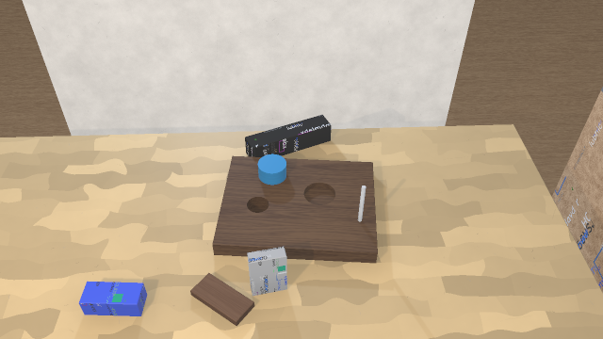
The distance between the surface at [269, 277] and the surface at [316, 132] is 28.8 cm.
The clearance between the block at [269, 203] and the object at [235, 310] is 3.6 cm.
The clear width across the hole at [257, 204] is 3.1 cm.
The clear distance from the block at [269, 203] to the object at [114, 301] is 9.8 cm.
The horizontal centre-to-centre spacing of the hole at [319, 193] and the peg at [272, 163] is 7.8 cm.
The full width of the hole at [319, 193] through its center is 4.5 cm.
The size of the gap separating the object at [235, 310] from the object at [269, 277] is 1.0 cm.
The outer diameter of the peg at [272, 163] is 4.1 cm.
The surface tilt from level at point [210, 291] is 0°.
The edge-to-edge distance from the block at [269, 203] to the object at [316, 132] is 0.5 cm.
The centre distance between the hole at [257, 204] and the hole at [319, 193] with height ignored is 8.9 cm.
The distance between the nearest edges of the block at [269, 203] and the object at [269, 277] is 3.3 cm.
